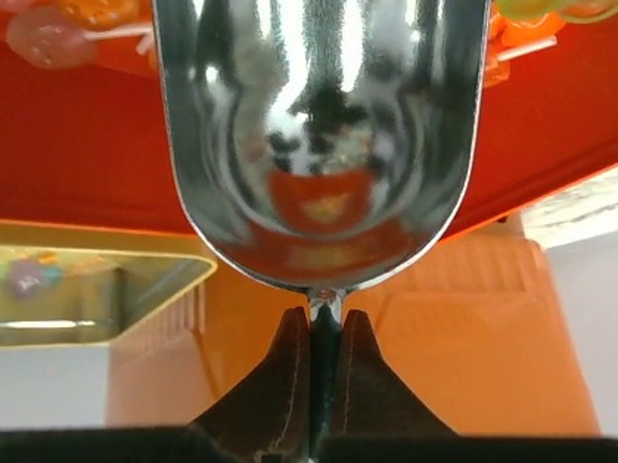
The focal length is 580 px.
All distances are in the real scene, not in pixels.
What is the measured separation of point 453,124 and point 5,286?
12.46 inches

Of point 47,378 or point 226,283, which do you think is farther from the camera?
point 47,378

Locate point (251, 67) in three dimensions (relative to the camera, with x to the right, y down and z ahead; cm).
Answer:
(-1.0, -2.9, 10.4)

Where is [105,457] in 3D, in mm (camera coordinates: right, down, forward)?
(-12, 13, 34)

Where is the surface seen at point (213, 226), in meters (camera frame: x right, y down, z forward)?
(-0.019, -0.001, 0.119)

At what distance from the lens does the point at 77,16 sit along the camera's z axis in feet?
0.539

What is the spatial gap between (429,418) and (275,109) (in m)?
0.061

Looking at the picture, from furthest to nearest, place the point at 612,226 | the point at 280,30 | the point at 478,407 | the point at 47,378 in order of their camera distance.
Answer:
the point at 47,378
the point at 612,226
the point at 478,407
the point at 280,30

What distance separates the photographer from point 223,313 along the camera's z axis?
0.293 m

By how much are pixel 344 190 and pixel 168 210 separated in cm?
8.9

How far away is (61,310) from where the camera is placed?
35.9cm

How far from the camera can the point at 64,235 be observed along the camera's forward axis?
19.2 cm

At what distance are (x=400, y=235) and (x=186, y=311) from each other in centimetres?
22.9

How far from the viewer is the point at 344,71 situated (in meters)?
0.103

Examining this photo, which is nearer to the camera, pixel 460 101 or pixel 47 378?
pixel 460 101

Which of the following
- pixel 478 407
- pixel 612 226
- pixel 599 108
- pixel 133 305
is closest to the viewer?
pixel 599 108

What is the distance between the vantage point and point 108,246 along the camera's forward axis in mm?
197

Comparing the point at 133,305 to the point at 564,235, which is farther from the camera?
the point at 564,235

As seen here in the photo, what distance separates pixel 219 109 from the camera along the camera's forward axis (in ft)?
0.358

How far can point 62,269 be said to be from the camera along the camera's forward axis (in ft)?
1.145

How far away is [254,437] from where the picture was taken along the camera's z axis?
0.072 metres

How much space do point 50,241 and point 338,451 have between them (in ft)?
0.582
